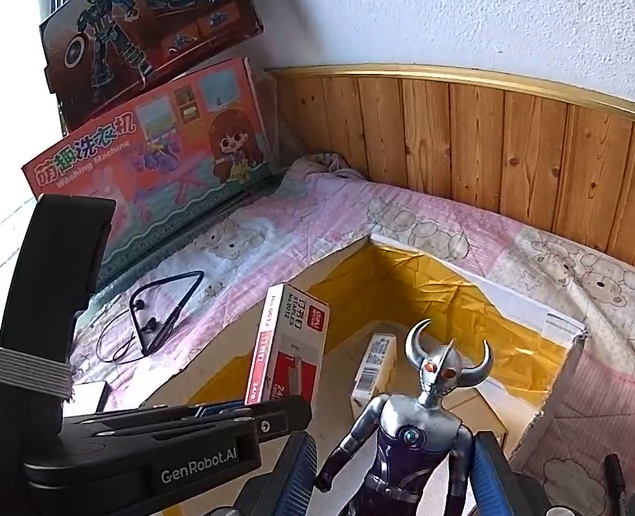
How far does the camera sit from the point at x=164, y=201? (Unit: meters)
0.752

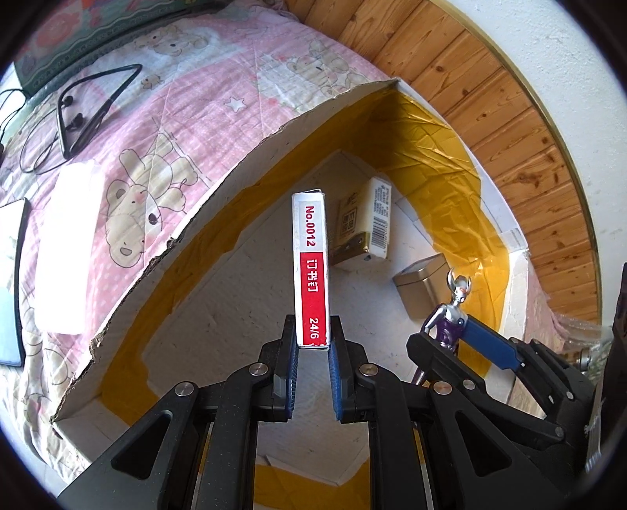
How far does the camera sit from the point at x=259, y=196? (Unit: meters)
0.142

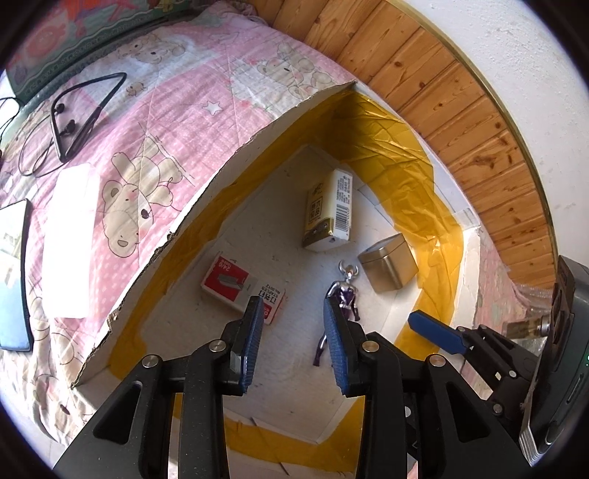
How far does the camera sit from the point at x=111, y=164? (Unit: meters)
0.176

